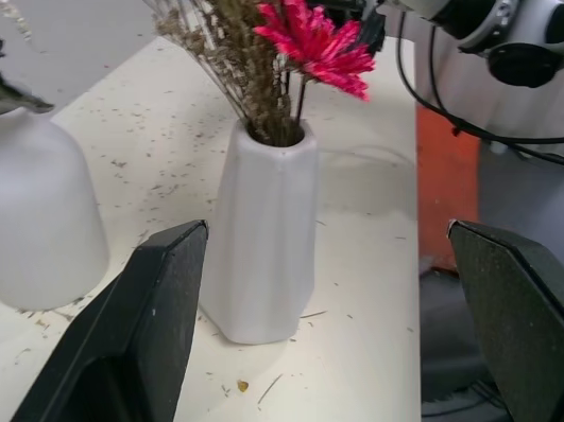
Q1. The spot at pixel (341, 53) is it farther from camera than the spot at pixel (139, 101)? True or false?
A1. false

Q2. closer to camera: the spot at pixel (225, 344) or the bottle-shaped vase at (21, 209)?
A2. the bottle-shaped vase at (21, 209)

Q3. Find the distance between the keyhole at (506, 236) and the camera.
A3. keyhole not found

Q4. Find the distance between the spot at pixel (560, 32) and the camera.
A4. approx. 32.9 cm

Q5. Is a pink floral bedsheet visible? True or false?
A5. false

